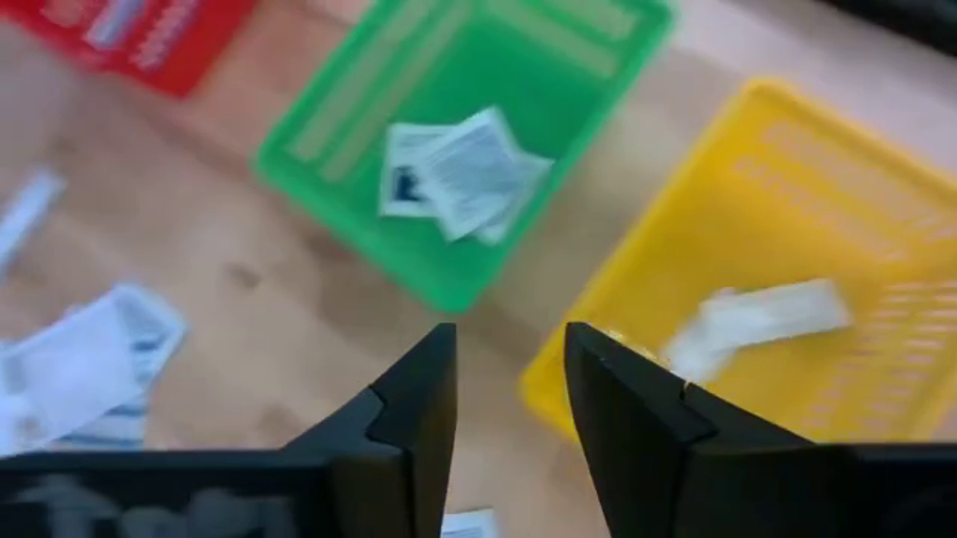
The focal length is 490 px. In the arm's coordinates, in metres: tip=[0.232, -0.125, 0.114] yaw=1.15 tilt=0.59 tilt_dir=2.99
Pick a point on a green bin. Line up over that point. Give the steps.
Green bin: at (440, 59)
Spot straight below the gripper: (538, 357)
Error right in the image ≈ -0.049 m
Error up in the image ≈ 0.154 m
Image right, in the arm's axes = (cos(yaw), sin(yaw)) = (cos(1.15), sin(1.15)) = (0.408, 0.913)
Image up, in the arm's axes = (-sin(yaw), cos(yaw)) = (-0.913, 0.408)
Move = error right × image right + error up × image up = -0.049 × (0.408, 0.913) + 0.154 × (-0.913, 0.408) = (-0.161, 0.018) m
New position = tip + move = (0.232, -0.125) + (-0.161, 0.018) = (0.071, -0.107) m
Distance to move = √((-0.161)² + 0.018²) = 0.162 m
Already lined up (within 0.02 m)? 0.162 ≥ 0.02, so no
